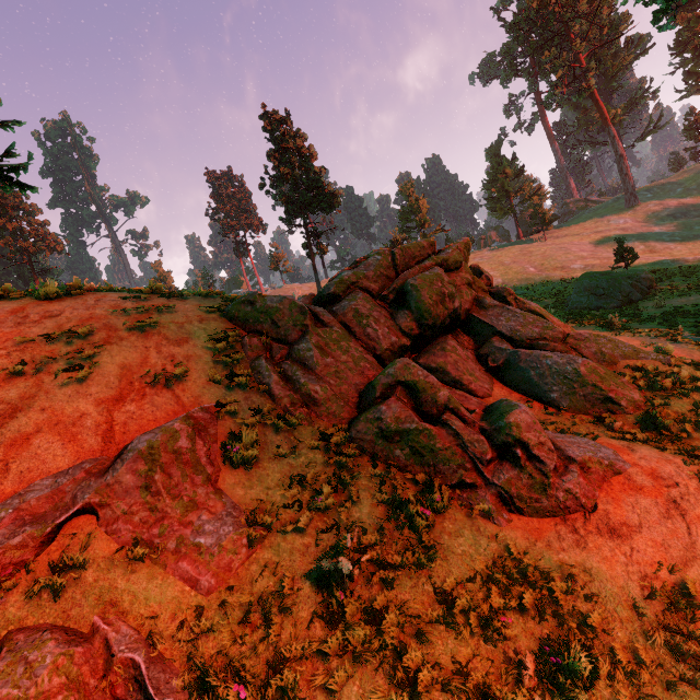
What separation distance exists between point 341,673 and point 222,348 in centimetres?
602

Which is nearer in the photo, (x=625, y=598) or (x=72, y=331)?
(x=625, y=598)

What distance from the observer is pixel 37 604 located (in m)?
4.18

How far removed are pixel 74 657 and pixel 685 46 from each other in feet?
335

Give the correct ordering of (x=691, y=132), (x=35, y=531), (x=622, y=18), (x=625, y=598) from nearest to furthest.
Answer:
(x=35, y=531)
(x=625, y=598)
(x=622, y=18)
(x=691, y=132)

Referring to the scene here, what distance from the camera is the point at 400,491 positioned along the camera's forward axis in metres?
6.21

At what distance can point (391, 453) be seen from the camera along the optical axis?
675 centimetres

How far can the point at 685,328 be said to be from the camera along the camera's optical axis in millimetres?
17125

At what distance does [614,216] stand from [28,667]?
2709 inches

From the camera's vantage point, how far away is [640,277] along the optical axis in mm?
25109

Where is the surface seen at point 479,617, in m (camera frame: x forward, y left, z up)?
(4.88, -1.81, -3.72)

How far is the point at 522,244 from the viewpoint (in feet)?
177

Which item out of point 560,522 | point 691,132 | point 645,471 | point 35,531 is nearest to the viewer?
point 35,531

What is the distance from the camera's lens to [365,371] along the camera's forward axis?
856cm

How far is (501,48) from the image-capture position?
7219 cm

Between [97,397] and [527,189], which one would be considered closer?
[97,397]

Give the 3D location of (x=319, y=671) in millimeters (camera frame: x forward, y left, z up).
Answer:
(4141, 356, -3798)

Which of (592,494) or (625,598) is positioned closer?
(625,598)

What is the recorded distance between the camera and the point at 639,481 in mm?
6250

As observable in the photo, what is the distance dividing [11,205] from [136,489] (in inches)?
3315

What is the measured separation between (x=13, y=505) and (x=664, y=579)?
9.07m

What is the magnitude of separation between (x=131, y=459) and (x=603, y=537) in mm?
7444

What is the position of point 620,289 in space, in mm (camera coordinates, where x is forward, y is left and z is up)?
(24656, -19070, 4276)
